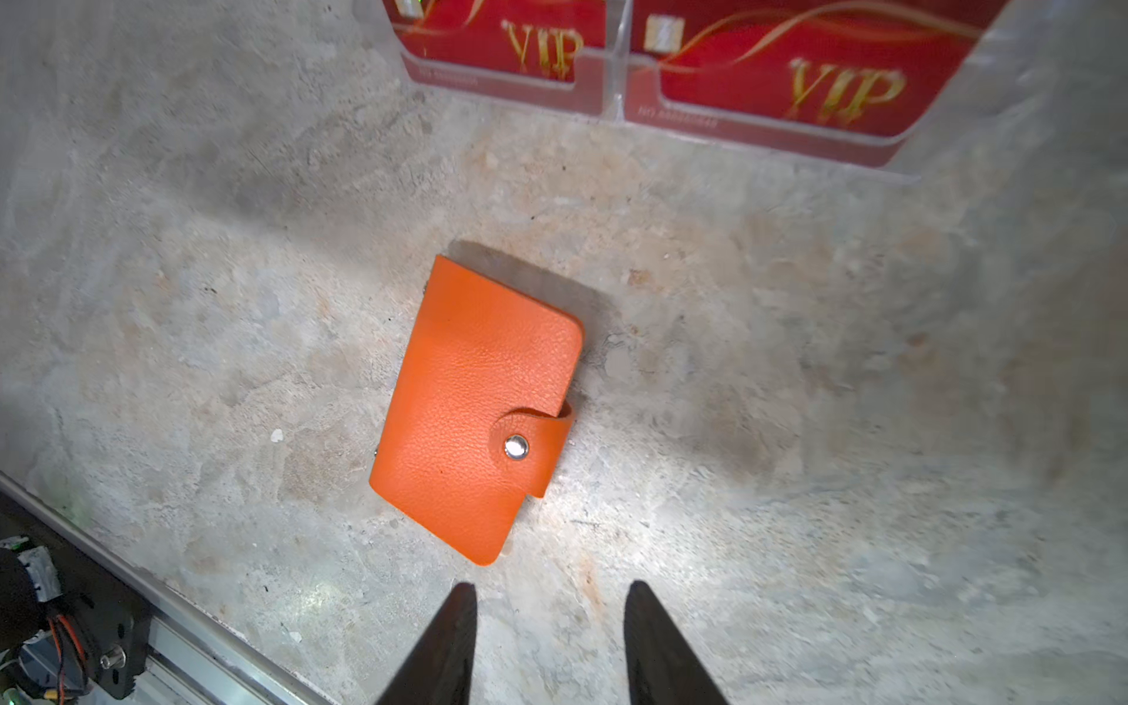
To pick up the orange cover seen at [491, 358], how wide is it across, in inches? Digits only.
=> 3.1
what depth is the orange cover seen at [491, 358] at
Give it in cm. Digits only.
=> 16.0
